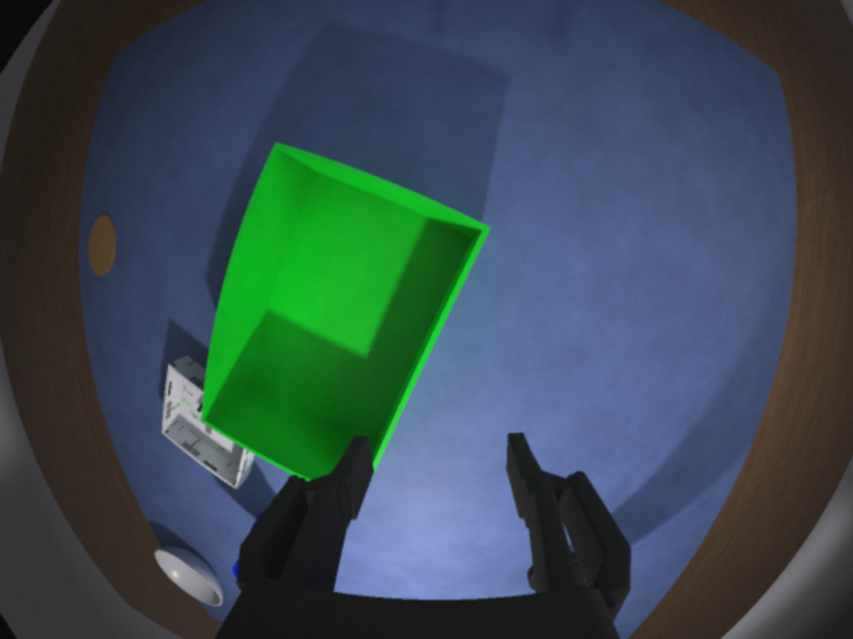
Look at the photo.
- Between the surface at (x=642, y=83) and the bin at (x=330, y=309), which lies closer to the gripper fingers?
- The bin at (x=330, y=309).
- What is the depth gap between the gripper fingertips and the tray at (x=196, y=433), along the approach direction only (cm)?
- 16.7 centimeters.
- how far forward along the tool axis is the surface at (x=348, y=438) relative to the finger tips
Give it in cm.
- 16.6 centimeters.
- Quick one: lateral offset from the jaws to the tray at (x=196, y=433) (cm)?
- 33.9 centimeters to the left.
- What left/right and up/down correction puts the surface at (x=577, y=217) dead ahead of the jaws (cm)?
- 12.6 centimeters to the right and 14.5 centimeters up.
- Gripper-frame vertical error to the tray at (x=196, y=433) (cm)?
- 10.2 centimeters down.
- What lateral offset do the fingertips have to make up to be aligned with the surface at (x=348, y=438) (cm)?
- 10.7 centimeters to the left.
- Along the direction of approach, how far does the surface at (x=577, y=217) lie ahead of the tips (cm)?
- 16.2 centimeters.
